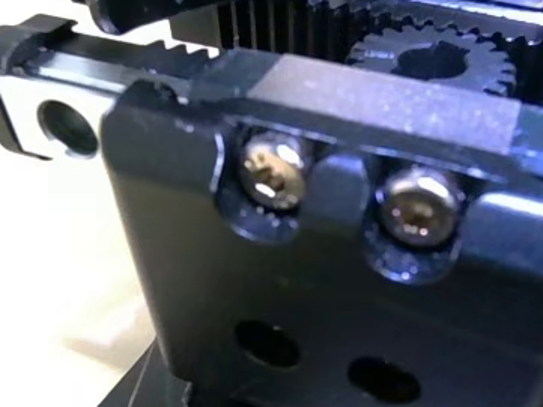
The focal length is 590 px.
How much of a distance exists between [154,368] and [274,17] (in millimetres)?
44

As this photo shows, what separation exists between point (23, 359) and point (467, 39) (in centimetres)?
9.1

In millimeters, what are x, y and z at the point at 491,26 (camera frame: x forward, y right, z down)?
(64, 24, -20)

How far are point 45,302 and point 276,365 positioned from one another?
0.079m

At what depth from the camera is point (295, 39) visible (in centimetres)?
7.2

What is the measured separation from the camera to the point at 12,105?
0.209 ft

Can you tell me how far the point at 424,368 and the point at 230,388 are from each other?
0.019 meters

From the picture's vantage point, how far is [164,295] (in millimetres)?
52

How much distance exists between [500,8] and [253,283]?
0.144 ft

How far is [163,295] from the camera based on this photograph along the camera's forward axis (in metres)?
0.053

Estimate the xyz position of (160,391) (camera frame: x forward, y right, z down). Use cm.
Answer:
(6.7, -1.3, 2.2)

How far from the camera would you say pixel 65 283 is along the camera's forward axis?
11.9 cm

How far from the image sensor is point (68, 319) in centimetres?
11.2

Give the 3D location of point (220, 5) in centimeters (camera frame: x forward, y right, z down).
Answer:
(7.1, -0.6, -2.3)

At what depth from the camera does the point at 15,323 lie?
11.2 cm

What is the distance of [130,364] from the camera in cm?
10.4

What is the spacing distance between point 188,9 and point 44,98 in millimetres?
17

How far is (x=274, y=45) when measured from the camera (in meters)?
0.073
